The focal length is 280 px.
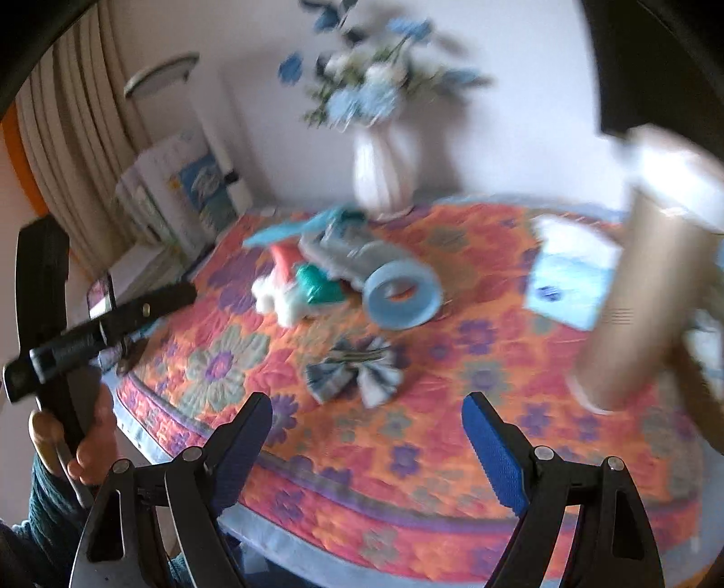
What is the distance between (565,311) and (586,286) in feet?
0.116

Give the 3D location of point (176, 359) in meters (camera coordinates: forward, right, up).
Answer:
(0.318, -0.259, -0.053)

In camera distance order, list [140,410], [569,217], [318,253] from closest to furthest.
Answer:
[318,253]
[140,410]
[569,217]

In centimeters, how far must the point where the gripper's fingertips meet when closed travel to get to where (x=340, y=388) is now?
10.9

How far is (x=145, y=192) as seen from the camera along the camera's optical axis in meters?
0.417

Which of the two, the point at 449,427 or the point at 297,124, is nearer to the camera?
the point at 449,427

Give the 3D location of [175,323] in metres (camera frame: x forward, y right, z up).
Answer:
(0.380, -0.310, -0.004)

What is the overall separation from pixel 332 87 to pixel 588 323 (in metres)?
0.476

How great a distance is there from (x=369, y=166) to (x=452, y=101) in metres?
0.198

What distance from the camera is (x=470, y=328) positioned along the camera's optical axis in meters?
0.248

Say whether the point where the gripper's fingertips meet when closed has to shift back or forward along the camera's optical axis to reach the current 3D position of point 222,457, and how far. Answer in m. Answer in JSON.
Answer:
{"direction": "back", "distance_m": 0.063}

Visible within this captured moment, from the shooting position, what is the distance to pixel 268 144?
500 mm

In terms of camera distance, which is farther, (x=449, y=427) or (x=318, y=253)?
(x=318, y=253)

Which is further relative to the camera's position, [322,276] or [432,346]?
[322,276]

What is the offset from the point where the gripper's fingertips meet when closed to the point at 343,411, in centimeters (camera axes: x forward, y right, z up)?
(9.2, -1.9, -3.8)

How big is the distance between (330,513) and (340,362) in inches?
5.05

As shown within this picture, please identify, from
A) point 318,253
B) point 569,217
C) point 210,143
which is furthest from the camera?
point 210,143

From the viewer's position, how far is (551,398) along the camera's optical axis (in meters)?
0.179

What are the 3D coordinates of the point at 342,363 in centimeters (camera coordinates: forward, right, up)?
(24.0, -1.9, -3.7)

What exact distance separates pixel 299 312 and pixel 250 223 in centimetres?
35.8

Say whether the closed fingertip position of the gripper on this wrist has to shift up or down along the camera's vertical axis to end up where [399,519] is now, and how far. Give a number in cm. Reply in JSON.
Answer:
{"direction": "down", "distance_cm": 9.6}

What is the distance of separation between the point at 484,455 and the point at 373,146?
39.8 centimetres

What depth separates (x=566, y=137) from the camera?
0.299 metres

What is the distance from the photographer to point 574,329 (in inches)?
8.28

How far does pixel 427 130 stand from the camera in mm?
396

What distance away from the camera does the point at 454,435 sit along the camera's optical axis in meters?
0.185

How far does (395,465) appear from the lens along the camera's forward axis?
18.0cm
